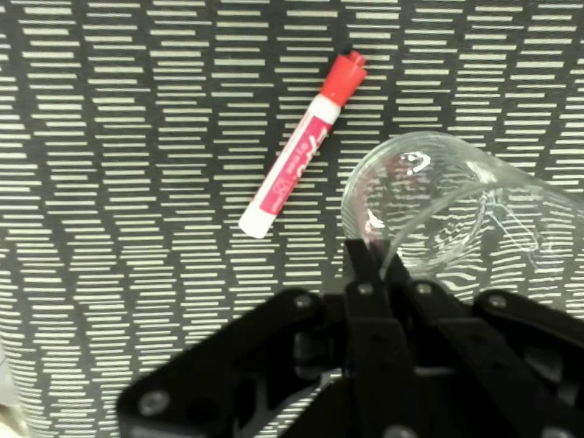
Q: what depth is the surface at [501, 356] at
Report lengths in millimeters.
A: 92mm
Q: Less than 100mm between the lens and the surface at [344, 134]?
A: nope
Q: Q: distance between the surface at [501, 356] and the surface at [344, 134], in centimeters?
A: 19.5cm
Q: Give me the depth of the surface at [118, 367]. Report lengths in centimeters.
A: 32.4cm
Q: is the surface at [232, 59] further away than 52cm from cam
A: nope
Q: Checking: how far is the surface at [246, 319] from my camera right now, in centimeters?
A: 11.2cm
